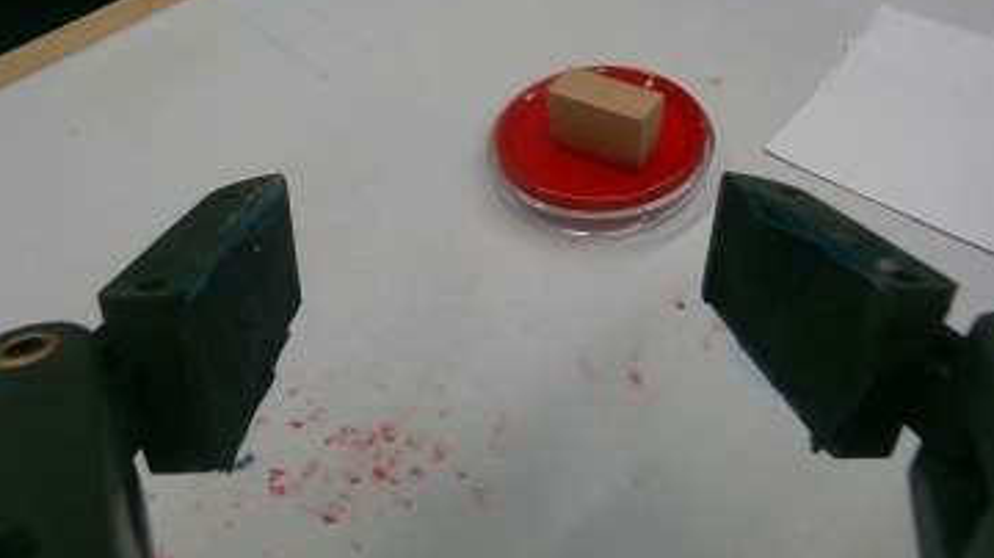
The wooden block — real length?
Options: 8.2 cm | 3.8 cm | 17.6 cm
3.8 cm
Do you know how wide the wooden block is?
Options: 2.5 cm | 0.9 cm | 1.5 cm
2.5 cm
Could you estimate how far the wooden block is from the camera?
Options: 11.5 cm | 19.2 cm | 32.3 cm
19.2 cm
